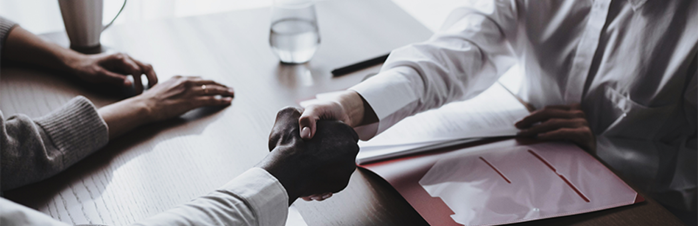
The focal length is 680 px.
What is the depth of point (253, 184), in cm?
69.3
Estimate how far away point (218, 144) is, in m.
0.855
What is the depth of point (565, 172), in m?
0.812
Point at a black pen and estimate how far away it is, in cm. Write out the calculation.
Position in the image: (359, 65)
Edge pixels: (332, 74), (387, 56)
Apparent size = √((387 − 332)² + (74 − 56)²) = 58 px
Actual size ≈ 9.0 cm
Distance from the camera = focal length × actual size ÷ apparent size = 680 × 9.0 ÷ 58 = 105.5 cm
